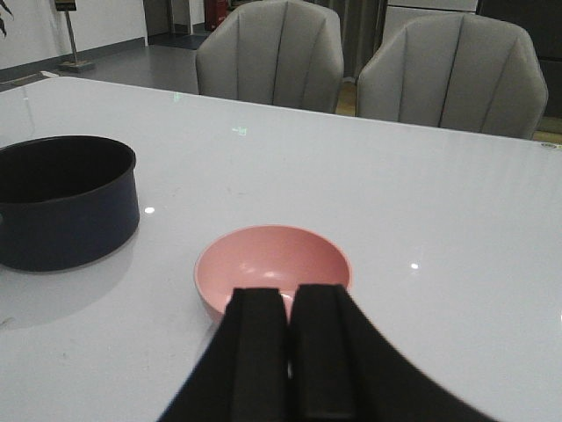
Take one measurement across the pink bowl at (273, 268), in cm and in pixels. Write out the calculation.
Actual size ~ 13.2 cm
Edges: (194, 273), (350, 269)
Apparent size = sqrt((350 - 194)**2 + (273 - 269)**2) = 156 px
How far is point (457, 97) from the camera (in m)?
1.209
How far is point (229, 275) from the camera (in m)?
0.407
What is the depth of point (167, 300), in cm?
40.9
